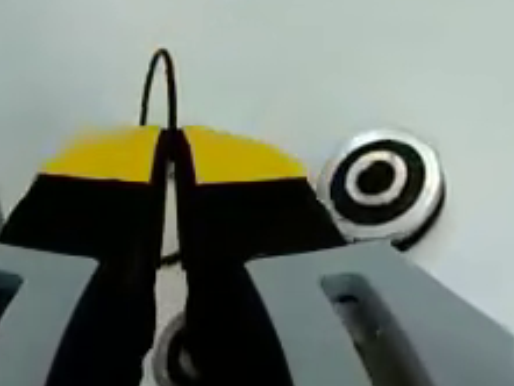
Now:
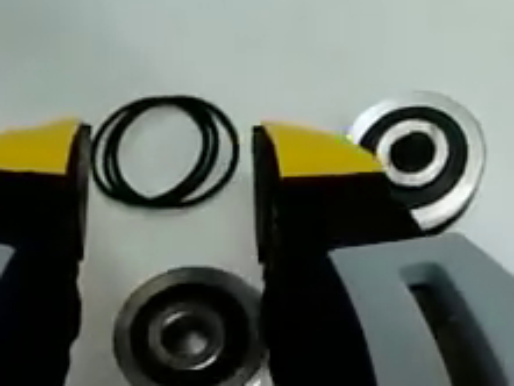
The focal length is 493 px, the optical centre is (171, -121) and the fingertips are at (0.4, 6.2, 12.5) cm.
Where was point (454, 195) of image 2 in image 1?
[413, 213]
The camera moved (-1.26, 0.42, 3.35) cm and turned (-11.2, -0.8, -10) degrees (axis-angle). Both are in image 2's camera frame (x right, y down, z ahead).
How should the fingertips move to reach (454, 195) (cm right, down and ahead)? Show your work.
Match in image 1: (413, 213)
Lens distortion: too large to triangulate
Depth by eye: about 8.9 cm
Right of the camera: about 7.1 cm
Down from the camera: about 7.9 cm
Offset = (right, down, depth) - fingertips = (7.1, 7.9, 8.9) - (0.4, 6.2, 12.5) = (6.7, 1.7, -3.6) cm
Between the fingers? no
